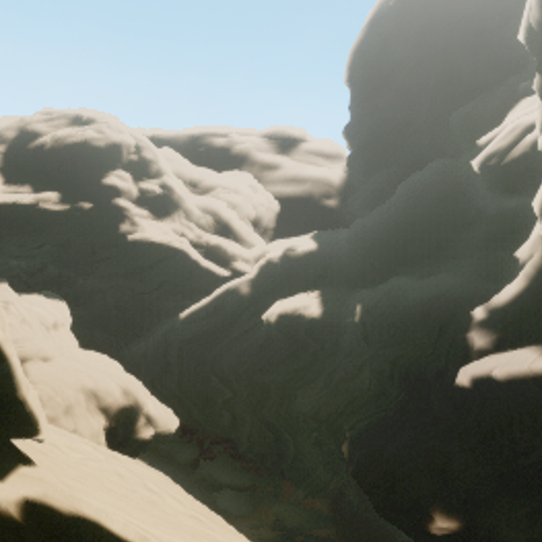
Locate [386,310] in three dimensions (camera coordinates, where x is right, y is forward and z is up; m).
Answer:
(6.37, 43.38, -1.78)

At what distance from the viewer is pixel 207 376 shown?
54926 millimetres

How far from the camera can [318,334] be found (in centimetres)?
4934

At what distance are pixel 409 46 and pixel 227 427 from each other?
48.9 meters

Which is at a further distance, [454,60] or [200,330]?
[454,60]

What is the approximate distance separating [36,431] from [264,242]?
6558 centimetres

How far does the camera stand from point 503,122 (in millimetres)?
45957

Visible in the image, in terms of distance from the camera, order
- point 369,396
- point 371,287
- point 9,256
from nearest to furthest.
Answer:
point 369,396 → point 371,287 → point 9,256

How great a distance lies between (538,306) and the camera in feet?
109

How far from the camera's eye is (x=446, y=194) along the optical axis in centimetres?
5099

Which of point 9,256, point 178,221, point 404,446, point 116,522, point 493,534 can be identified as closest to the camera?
point 116,522

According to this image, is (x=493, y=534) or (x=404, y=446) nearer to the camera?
(x=493, y=534)

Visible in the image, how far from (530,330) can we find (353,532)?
15.8 meters

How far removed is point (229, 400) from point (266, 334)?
5.94m

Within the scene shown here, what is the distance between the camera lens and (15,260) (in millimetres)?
58025

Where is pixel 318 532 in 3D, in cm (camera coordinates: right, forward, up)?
(189, 4155, -1357)

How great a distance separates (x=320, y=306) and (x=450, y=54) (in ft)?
113

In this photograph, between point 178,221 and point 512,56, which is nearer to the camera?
point 512,56

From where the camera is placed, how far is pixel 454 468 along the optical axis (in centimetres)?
3249

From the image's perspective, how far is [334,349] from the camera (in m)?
48.3

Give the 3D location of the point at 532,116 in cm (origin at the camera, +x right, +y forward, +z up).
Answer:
(1443, 4052, 923)

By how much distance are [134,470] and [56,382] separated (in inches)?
878

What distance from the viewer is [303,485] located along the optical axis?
1851 inches
